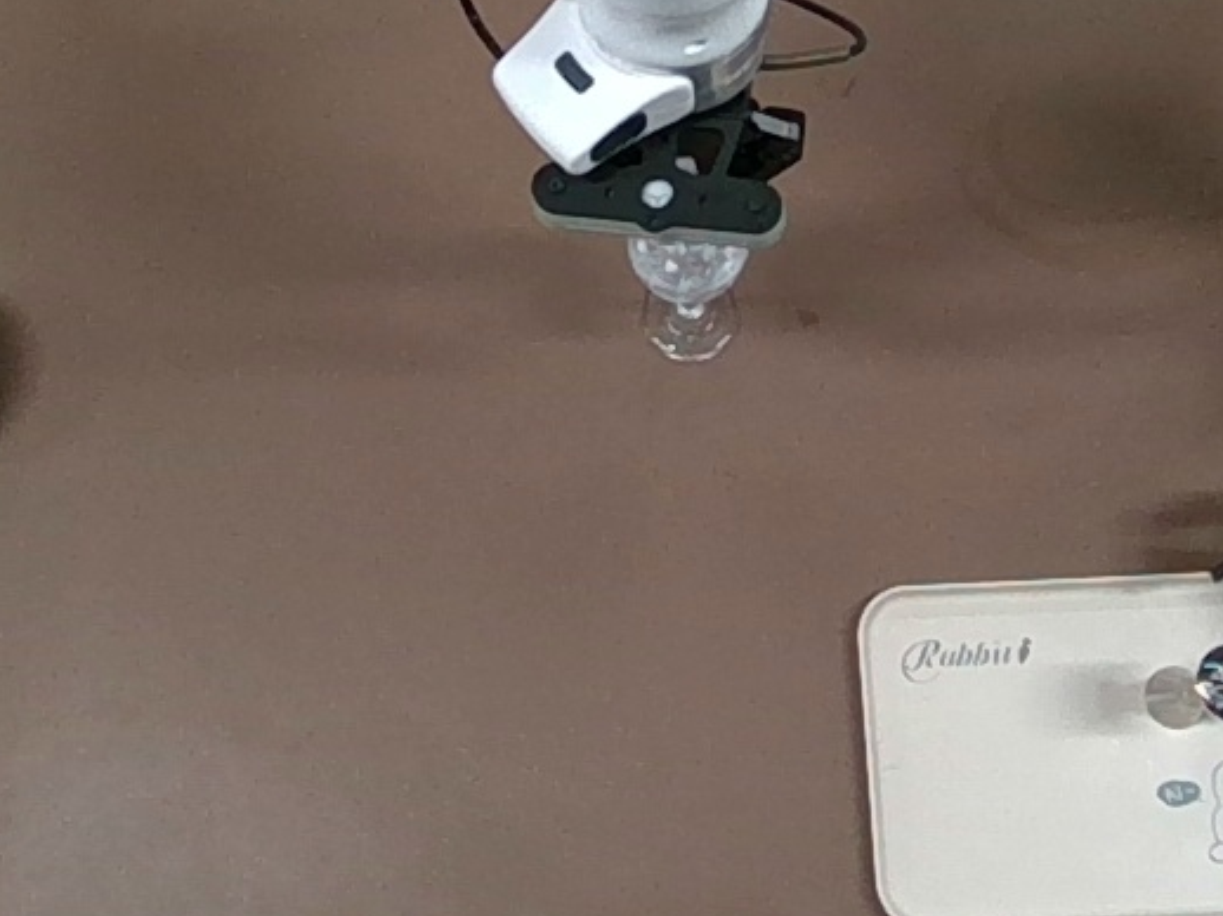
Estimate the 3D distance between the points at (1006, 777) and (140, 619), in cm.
59.1
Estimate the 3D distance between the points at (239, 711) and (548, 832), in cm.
22.4
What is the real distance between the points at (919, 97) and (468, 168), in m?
0.348
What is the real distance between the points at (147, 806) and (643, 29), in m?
0.665
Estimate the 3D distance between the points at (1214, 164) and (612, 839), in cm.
65.5
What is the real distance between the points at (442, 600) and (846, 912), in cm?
33.2
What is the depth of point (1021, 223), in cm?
115.1
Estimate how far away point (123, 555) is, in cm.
108.2
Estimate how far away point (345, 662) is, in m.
1.054
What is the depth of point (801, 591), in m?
1.062
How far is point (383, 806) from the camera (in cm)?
101.9
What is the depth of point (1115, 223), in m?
1.151
